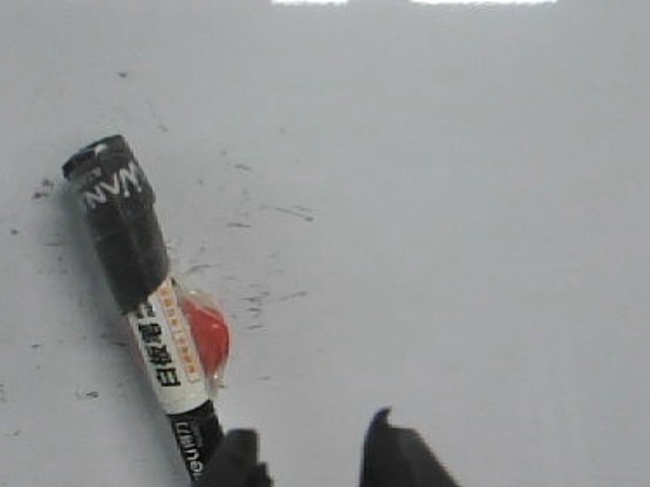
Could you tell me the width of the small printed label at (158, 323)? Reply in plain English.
The physical width of the small printed label at (158, 323) comes out to 1.5 centimeters.
